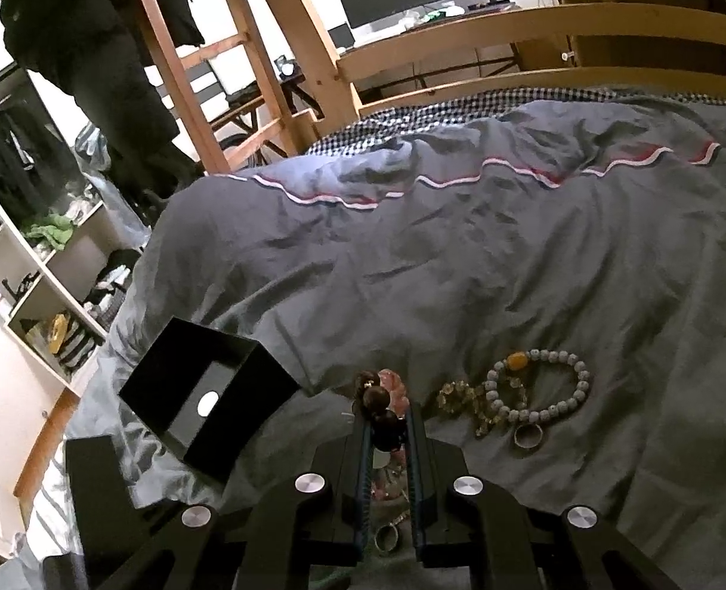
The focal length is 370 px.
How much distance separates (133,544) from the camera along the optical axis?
83mm

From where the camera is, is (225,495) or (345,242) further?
(345,242)

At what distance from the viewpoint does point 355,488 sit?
75mm

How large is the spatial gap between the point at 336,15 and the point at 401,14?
1.238 ft

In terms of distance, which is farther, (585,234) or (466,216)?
(466,216)

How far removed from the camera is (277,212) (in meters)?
0.476

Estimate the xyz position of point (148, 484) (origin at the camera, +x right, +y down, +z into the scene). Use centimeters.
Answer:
(-22.9, 19.0, 30.0)

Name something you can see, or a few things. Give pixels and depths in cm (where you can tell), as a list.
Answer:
- silver ring [528, 436]
- white bead bracelet [540, 385]
- dark brown bead bracelet [374, 399]
- gold chip bracelet [466, 399]
- ladder [194, 53]: 61.2 cm

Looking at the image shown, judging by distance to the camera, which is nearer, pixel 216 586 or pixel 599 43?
pixel 216 586

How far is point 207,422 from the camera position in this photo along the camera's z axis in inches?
9.82

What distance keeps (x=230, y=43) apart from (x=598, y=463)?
3.249 feet

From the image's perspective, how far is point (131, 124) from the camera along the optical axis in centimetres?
49.8

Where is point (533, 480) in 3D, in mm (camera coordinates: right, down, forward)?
(103, 112, 187)

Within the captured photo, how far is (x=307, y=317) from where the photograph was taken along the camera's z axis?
350mm

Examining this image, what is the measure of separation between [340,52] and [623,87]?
1.424 metres

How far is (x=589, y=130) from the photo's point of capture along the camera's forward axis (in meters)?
0.375

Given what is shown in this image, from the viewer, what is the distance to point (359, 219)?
47.3 centimetres

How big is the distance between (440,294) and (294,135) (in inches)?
32.53
